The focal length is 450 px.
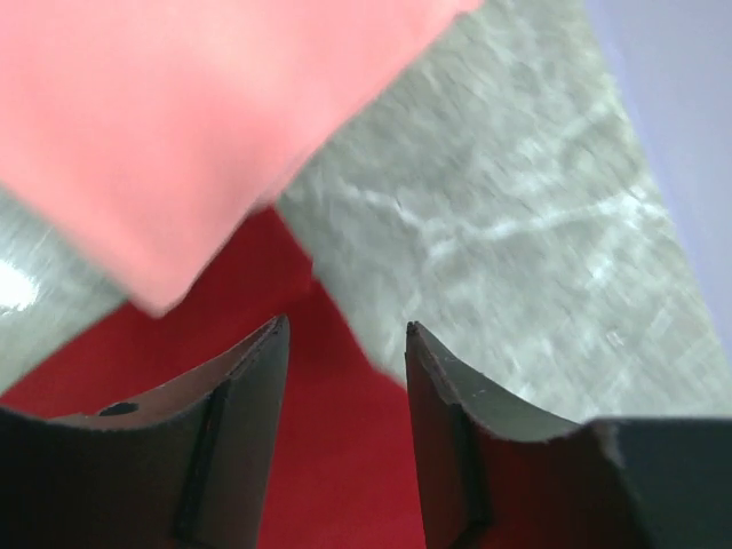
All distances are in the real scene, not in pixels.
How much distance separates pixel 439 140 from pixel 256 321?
0.432ft

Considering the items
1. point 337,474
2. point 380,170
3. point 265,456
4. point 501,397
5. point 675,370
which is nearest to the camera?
point 501,397

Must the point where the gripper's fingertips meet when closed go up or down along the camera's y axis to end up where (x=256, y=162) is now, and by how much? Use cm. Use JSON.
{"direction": "up", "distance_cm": 6.2}

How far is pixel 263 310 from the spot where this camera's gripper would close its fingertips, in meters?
0.077

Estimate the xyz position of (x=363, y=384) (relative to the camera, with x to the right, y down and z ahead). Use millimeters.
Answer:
(-1, 60, 251)

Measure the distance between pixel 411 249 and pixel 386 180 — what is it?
0.042 meters

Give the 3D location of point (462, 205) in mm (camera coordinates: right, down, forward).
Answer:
(55, -41, 252)

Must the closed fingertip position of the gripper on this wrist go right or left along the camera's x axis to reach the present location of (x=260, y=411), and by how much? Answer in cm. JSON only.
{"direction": "left", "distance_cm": 1.9}

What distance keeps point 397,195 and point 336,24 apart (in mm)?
87

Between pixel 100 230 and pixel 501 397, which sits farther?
pixel 100 230

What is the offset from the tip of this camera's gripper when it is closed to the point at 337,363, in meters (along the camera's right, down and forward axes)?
(-0.008, 0.028, 0.091)

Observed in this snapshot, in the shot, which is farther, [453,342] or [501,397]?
[453,342]

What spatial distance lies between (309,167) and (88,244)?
97mm

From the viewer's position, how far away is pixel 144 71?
0.147 m

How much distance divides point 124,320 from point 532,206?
9.12 inches

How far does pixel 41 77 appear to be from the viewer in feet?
0.442

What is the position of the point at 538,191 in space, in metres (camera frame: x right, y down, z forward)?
(0.107, -0.053, 0.273)

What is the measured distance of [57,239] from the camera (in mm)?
174

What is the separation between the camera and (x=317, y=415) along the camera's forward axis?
244mm

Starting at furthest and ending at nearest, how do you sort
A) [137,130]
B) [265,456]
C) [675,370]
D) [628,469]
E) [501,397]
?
[675,370], [137,130], [265,456], [501,397], [628,469]

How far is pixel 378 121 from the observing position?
0.217 m

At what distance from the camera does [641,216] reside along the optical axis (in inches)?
12.69

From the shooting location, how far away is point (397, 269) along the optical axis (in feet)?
0.804

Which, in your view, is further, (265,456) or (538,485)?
(265,456)

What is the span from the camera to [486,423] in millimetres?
68

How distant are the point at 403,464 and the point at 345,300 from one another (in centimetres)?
12.1

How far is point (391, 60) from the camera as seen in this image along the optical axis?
0.184m
